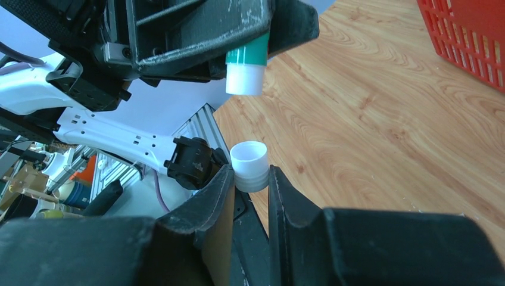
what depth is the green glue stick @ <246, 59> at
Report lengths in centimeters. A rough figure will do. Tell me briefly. The z-distance from the camera to the green glue stick @ <246, 59> is 11cm.
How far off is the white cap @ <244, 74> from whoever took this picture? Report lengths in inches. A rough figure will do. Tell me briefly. The white cap @ <244, 74> appears at a camera distance of 4in.
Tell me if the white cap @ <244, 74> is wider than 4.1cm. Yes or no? no
